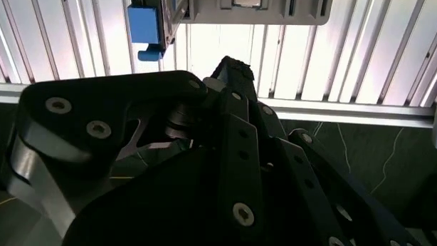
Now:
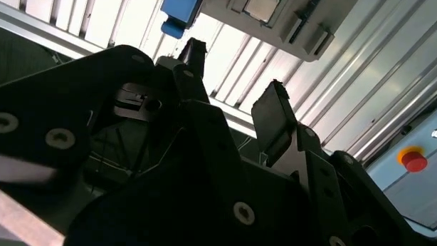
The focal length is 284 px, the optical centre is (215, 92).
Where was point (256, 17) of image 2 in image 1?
[248, 5]
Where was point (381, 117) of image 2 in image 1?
[435, 46]
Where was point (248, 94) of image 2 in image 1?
[277, 80]
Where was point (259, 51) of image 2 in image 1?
[268, 35]
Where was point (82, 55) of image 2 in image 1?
hidden
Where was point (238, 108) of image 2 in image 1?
[274, 97]
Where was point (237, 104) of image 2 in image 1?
[271, 94]
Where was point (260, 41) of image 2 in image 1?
[264, 25]
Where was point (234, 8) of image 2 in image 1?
[223, 7]
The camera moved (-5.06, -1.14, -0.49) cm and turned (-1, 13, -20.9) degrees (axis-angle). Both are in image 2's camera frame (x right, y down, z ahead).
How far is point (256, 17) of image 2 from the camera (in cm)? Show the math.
Match in image 1: (248, 5)
Lens distortion: small
With the camera's turn undone = (248, 5) rotated by (1, -13, 20.9) degrees = (214, 7)
Disparity in x = 214 - 256 = -42 px
Pixels from centre = 214 - 215 = -1 px
Depth = (focal length * move right - pixels from centre * move ahead) / disparity = (284 * (-5.06) - (-1) * (-0.49)) / (-42) = (-1437.04 - 0.49) / (-42) = -1437.53 / (-42) = 34.2 cm
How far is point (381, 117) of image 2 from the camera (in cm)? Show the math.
Match in image 1: (435, 46)
Lens distortion: small
With the camera's turn undone = (435, 46) rotated by (1, -13, 20.9) degrees = (349, 108)
Disparity in x = 349 - 381 = -32 px
Pixels from centre = 349 - 215 = 134 px
Depth = (focal length * move right - pixels from centre * move ahead) / disparity = (284 * (-5.06) - 134 * (-0.49)) / (-32) = (-1437.04 - (-65.66)) / (-32) = -1371.38 / (-32) = 42.9 cm
